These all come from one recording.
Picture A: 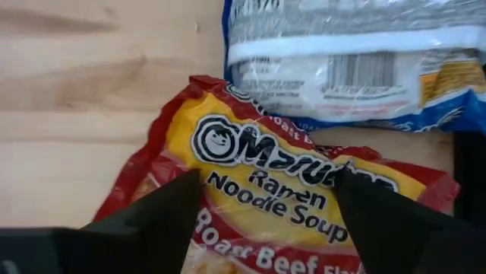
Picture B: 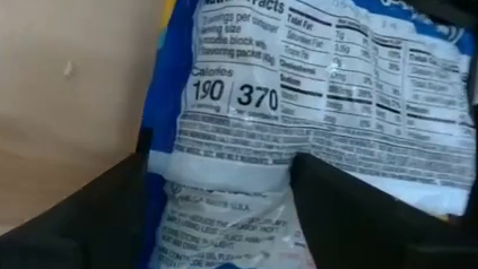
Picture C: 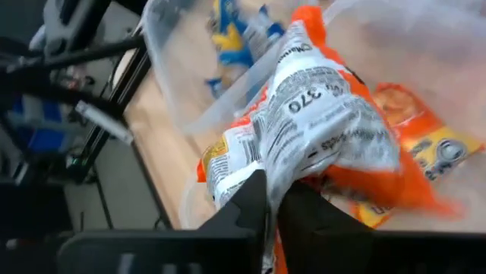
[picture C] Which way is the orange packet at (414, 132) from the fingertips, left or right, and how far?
right 154 millimetres
